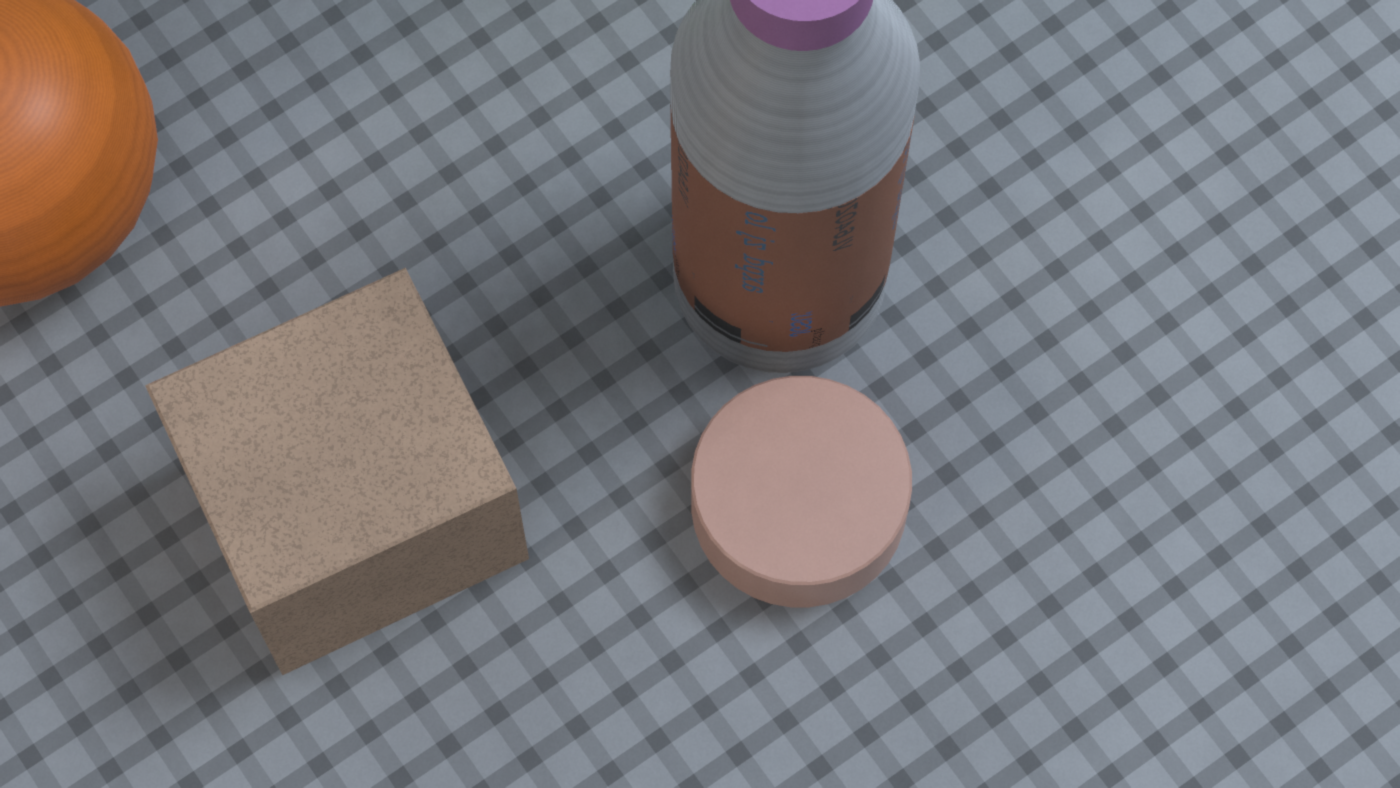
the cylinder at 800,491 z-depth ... 69.7 centimetres
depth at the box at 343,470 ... 66.0 centimetres
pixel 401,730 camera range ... 69.7 centimetres
